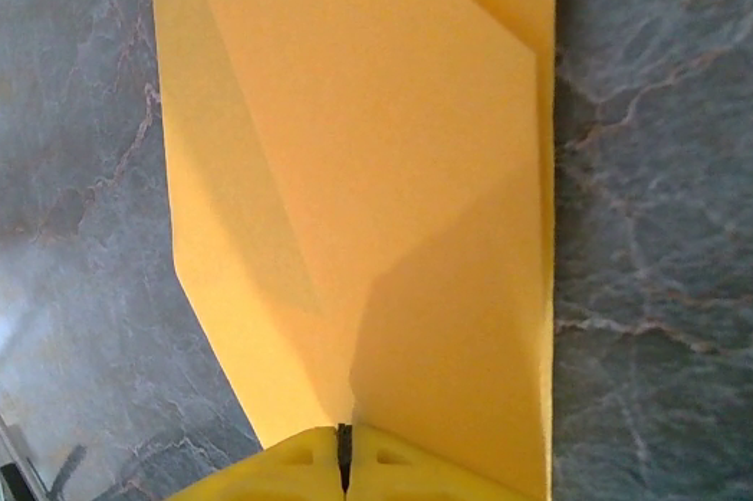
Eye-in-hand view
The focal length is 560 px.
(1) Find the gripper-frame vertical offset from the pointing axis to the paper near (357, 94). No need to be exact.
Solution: 6 cm up
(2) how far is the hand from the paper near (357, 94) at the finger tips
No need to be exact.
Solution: 6 cm
